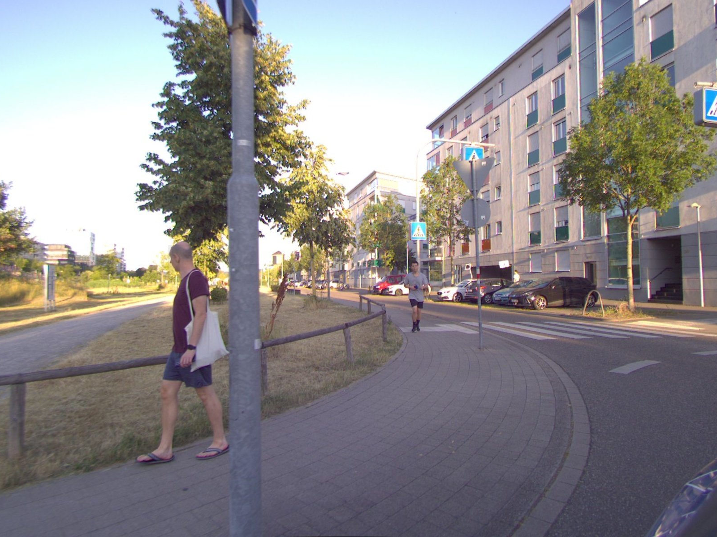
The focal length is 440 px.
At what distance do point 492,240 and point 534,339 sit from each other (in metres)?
29.3

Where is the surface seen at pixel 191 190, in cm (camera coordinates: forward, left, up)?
(668, 255, 115)

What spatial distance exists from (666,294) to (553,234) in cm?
873

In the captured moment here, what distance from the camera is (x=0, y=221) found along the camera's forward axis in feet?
64.7

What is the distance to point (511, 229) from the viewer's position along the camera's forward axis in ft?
117

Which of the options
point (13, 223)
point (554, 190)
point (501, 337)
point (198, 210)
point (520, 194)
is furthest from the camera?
point (520, 194)

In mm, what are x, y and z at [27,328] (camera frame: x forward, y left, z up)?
(13076, 9979, -1745)

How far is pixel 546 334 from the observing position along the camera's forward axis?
10858mm

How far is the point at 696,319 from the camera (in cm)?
1475

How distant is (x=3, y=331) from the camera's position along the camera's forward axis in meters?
12.2

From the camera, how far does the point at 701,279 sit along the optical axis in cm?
2116

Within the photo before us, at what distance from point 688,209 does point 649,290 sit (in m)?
4.35

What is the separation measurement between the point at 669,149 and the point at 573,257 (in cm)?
1382

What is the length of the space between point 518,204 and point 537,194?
2.29 meters

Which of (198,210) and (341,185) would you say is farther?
(341,185)

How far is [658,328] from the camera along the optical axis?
12468mm

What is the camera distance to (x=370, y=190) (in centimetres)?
7565

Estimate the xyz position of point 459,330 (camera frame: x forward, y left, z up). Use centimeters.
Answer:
(1149, -256, -153)

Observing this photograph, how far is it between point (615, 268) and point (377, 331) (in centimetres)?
2092

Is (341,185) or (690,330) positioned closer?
(690,330)

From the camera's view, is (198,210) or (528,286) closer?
(198,210)

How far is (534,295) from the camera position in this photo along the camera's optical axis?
20861mm

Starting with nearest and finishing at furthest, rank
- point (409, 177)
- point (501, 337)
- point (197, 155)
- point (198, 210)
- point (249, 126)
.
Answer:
point (249, 126) < point (198, 210) < point (197, 155) < point (501, 337) < point (409, 177)
